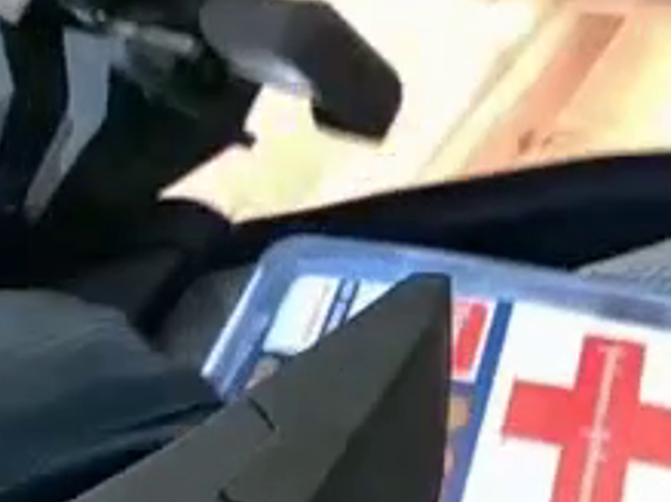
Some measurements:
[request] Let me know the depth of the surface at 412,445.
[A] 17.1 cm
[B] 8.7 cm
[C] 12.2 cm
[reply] B
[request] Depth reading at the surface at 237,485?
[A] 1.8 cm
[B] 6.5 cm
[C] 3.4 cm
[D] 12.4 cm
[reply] B
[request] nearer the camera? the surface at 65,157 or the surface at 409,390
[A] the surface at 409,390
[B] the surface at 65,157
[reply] A
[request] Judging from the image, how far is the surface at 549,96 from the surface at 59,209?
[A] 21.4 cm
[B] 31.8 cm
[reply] B
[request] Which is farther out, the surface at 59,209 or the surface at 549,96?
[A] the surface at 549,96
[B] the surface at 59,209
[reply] A
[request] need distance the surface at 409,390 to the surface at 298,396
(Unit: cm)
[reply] 1.1 cm
